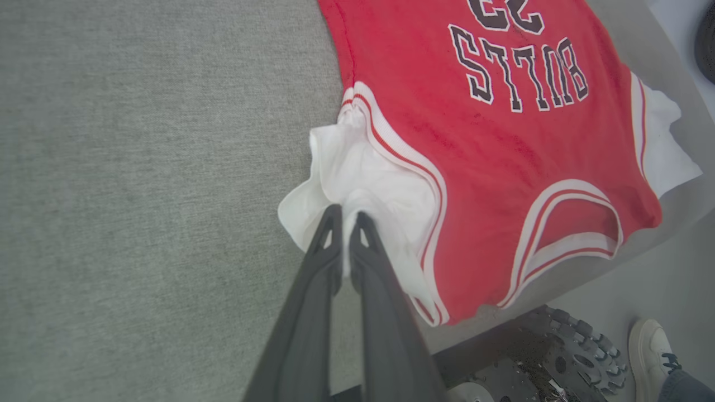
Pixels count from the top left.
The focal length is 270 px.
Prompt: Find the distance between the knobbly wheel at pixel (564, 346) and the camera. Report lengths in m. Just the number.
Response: 0.440

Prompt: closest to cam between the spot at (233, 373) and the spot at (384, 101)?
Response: spot at (233, 373)

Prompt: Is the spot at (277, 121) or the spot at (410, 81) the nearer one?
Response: spot at (277, 121)

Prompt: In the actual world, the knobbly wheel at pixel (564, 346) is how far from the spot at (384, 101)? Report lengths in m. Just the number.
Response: 0.524

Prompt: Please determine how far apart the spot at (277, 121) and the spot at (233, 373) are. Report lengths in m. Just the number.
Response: 0.138

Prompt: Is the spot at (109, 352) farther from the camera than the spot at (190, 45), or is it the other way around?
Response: spot at (190, 45)

